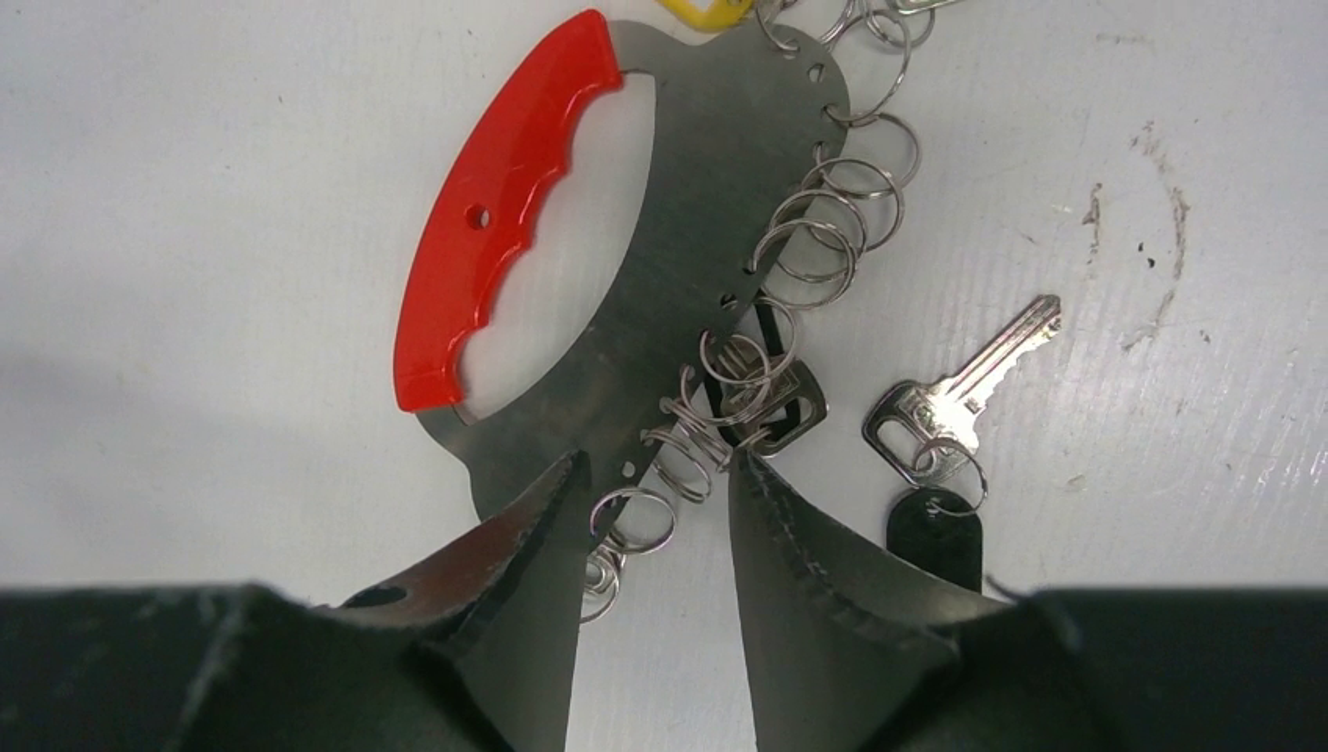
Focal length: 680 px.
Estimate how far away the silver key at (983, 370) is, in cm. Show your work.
Real size ≈ 5.3 cm
Endpoints: (891, 463), (1057, 296)
Size in pixels = √((1057 − 891)² + (463 − 296)²) = 235 px
Depth = focal length × real size / size in pixels = 680 × 5.3 / 235 = 15.3 cm
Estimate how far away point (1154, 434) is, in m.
0.148
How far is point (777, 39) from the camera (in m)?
0.157
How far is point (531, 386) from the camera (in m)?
0.189
